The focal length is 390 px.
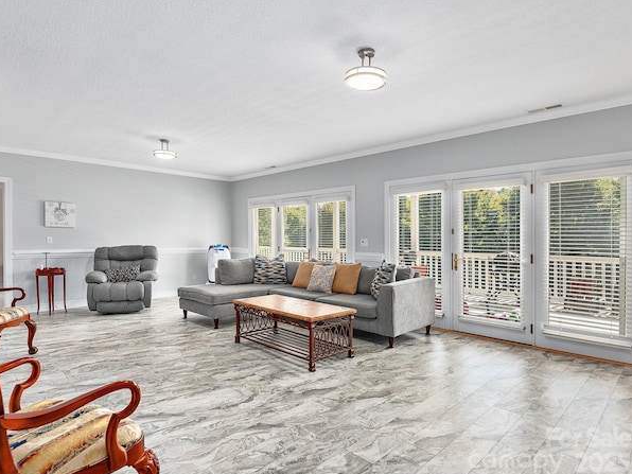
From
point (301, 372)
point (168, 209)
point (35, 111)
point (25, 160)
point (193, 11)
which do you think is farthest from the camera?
point (168, 209)

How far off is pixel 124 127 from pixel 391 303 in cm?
377

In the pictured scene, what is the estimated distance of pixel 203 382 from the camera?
10.5 ft

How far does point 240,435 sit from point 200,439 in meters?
0.23

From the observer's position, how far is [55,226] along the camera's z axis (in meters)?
6.30

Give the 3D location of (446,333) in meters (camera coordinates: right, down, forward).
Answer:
(1.63, 1.20, 4.86)

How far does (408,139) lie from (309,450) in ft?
13.7

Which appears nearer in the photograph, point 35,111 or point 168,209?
point 35,111

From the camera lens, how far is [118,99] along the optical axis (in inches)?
147

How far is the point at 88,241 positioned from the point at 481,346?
6280 mm

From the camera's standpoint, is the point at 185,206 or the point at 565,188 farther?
the point at 185,206

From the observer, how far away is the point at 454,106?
3952mm

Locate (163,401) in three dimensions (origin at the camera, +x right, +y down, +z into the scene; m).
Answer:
(-1.10, 1.19, 2.83)

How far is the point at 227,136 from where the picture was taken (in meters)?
5.16

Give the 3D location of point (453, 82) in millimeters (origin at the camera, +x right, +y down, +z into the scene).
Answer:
(1171, -1320, 3329)

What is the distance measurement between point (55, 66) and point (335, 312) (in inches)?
123

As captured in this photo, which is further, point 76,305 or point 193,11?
point 76,305

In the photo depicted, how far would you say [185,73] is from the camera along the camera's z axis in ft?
10.4

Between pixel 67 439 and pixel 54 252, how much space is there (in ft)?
19.4

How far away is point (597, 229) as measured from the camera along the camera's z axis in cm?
379

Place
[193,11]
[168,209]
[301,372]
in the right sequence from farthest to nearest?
[168,209] → [301,372] → [193,11]

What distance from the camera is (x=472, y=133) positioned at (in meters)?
4.72

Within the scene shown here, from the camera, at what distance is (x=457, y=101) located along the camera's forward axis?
150 inches
